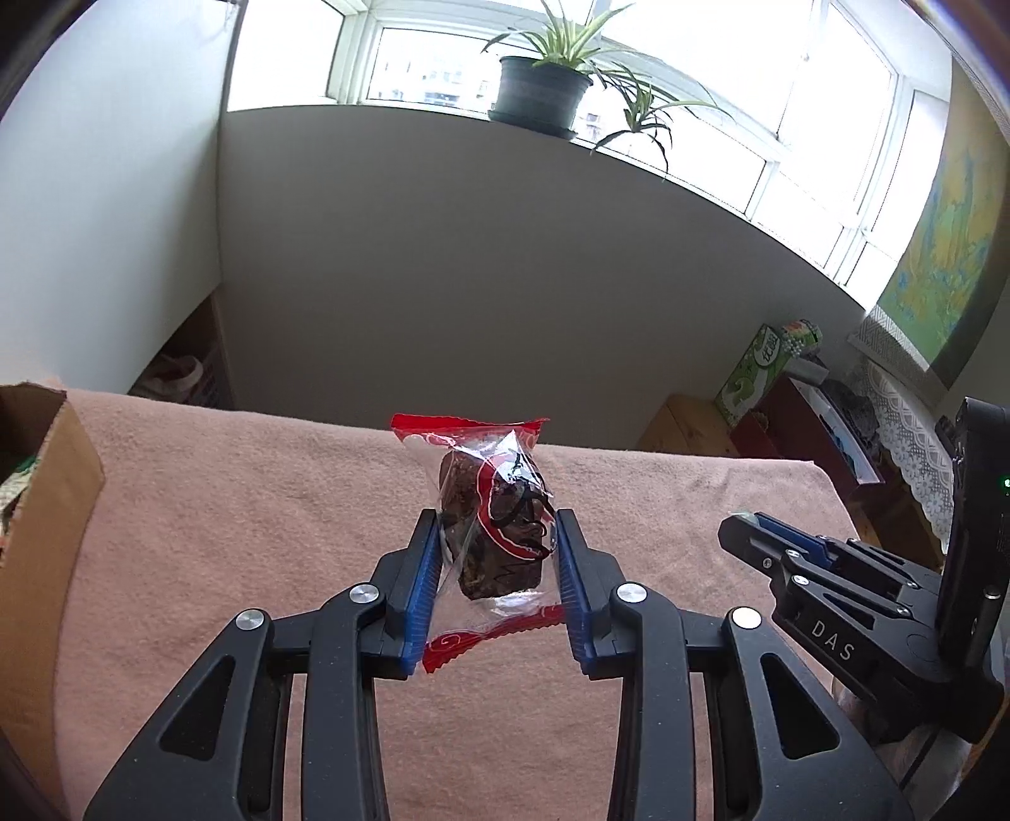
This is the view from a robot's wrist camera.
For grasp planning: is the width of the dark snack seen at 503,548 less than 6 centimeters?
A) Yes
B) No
A)
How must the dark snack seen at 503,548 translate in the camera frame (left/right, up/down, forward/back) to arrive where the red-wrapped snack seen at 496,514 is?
left by 0.2 centimeters, up by 0.9 centimeters, forward by 0.3 centimeters
